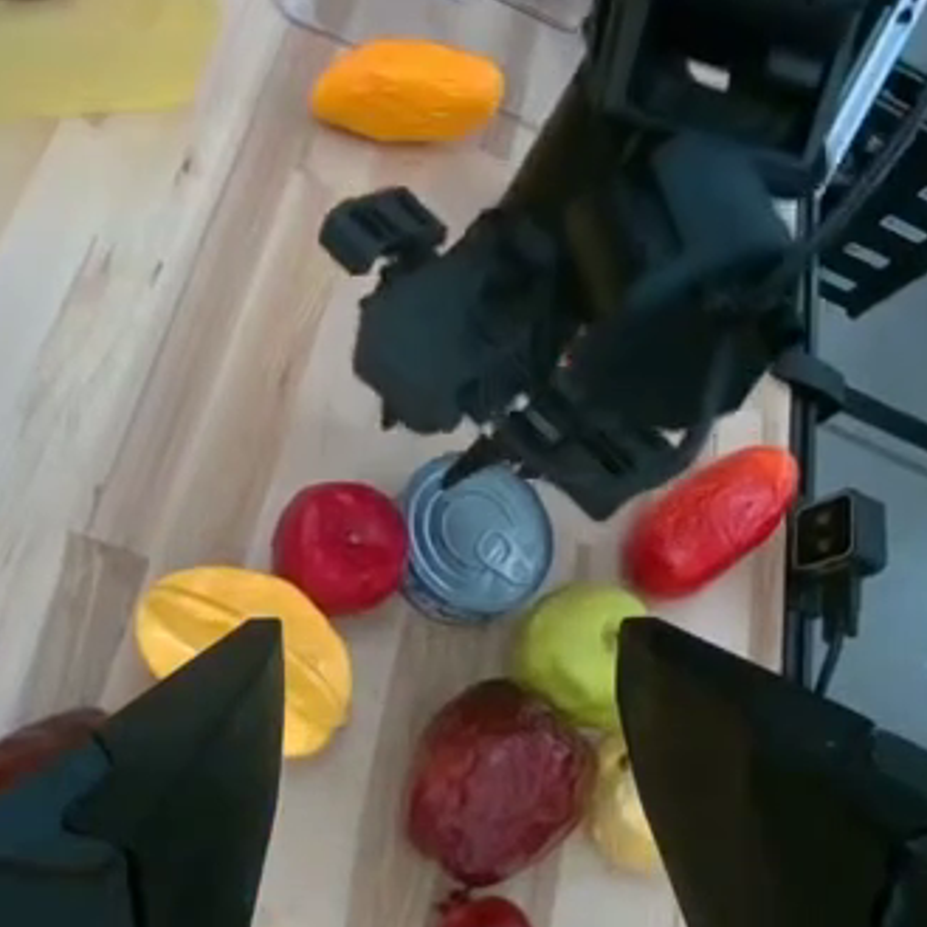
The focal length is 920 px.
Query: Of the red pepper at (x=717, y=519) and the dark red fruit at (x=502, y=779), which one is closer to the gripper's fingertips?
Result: The dark red fruit.
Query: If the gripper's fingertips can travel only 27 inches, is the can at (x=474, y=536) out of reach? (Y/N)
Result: N.
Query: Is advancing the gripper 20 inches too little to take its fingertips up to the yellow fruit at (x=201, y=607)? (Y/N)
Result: N.
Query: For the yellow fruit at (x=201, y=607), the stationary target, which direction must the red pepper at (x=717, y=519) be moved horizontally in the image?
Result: Left.
